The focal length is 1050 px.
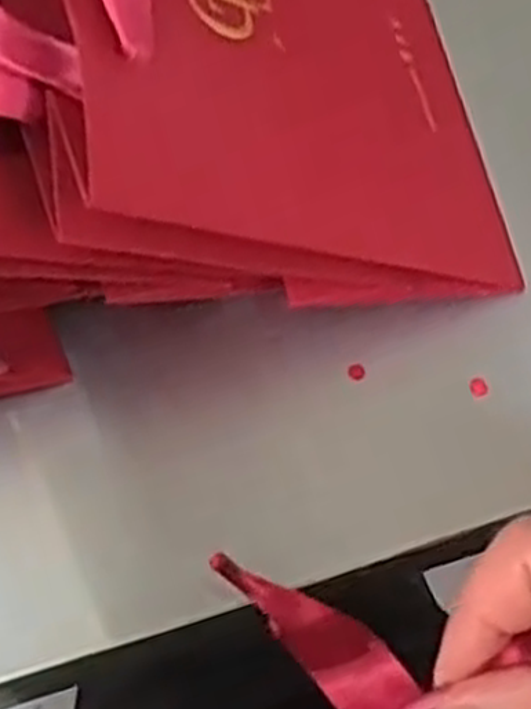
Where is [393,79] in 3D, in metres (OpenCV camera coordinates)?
(0.036, -0.077, 0.305)

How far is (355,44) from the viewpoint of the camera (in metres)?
0.300

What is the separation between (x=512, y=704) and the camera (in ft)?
0.772

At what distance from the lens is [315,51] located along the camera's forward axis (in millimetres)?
285

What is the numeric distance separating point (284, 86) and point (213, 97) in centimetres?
2.7

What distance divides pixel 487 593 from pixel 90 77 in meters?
0.143

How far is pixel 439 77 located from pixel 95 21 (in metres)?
0.129

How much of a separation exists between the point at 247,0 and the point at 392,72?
0.170 ft

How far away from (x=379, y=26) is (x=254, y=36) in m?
0.058

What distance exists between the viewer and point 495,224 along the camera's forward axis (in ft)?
1.003

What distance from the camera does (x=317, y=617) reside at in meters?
0.263

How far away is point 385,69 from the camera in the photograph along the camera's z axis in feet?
1.000

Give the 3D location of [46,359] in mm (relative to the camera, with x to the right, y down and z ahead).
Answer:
(-58, 1, 275)

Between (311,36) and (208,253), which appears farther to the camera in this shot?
(311,36)

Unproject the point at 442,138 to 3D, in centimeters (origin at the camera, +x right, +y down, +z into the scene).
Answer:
(5.0, -6.1, 30.6)

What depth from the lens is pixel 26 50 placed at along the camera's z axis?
0.234 m

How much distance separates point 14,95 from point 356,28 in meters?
0.113

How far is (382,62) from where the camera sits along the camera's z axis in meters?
0.305

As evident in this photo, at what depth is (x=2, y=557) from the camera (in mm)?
700
